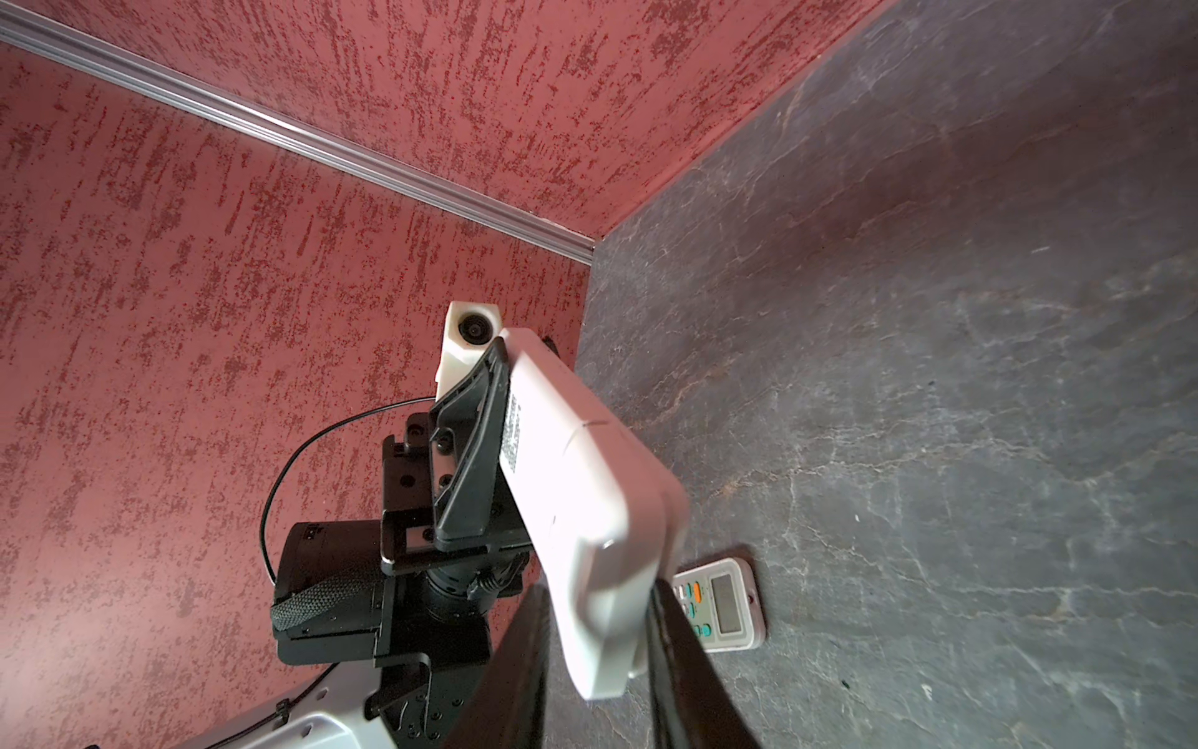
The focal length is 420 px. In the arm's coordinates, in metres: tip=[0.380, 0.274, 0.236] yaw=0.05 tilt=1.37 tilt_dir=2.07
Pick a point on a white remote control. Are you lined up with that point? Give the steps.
White remote control: at (713, 588)
Where the gripper would land if it went straight down: (587, 604)
Offset right in the image ≈ -0.187 m, ignoring height (the point only appears right of the landing spot because of the viewpoint)
Offset up in the image ≈ 0.039 m
Image right, in the arm's axes = (cos(yaw), sin(yaw)) = (cos(0.05), sin(0.05)) = (0.999, 0.050)
Image up, in the arm's axes = (-sin(yaw), cos(yaw)) = (-0.050, 0.999)
Move = offset right × image right + offset up × image up = -0.187 × (0.999, 0.050) + 0.039 × (-0.050, 0.999) = (-0.189, 0.030) m
Goal = tip + move = (0.380, 0.274) + (-0.189, 0.030) = (0.191, 0.304) m
Distance to move = √((-0.189)² + 0.030²) = 0.191 m
Lined up (within 0.02 m)? 0.191 ≥ 0.02, so no
